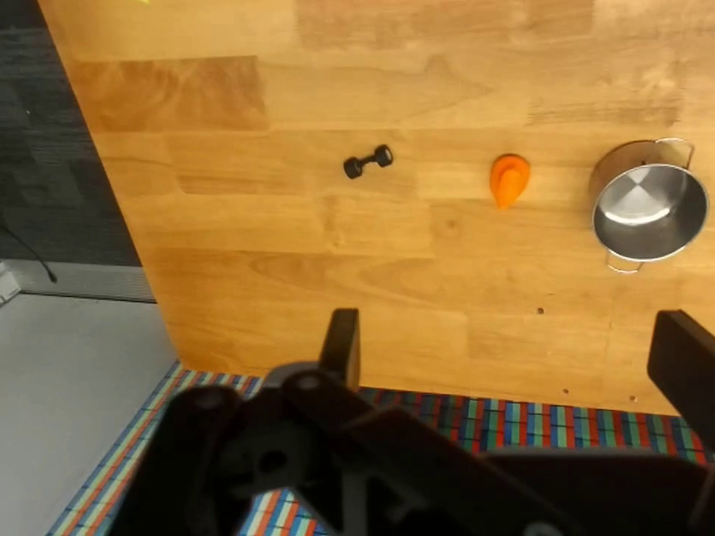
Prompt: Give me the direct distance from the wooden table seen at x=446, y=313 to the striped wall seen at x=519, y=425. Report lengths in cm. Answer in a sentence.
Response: In the real scene, the wooden table seen at x=446, y=313 and the striped wall seen at x=519, y=425 are separated by 22.0 cm, point to point.

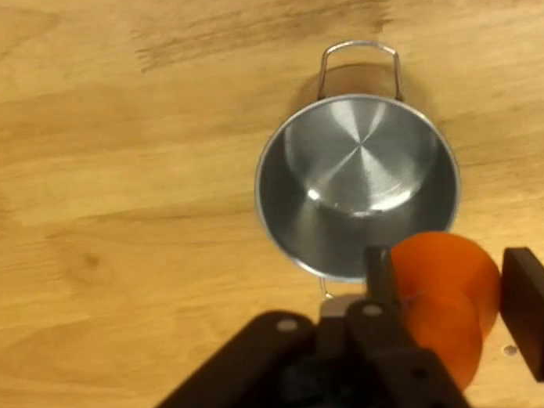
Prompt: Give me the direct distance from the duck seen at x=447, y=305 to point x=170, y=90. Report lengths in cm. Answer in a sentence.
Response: In the real scene, the duck seen at x=447, y=305 and point x=170, y=90 are separated by 22.7 cm, point to point.

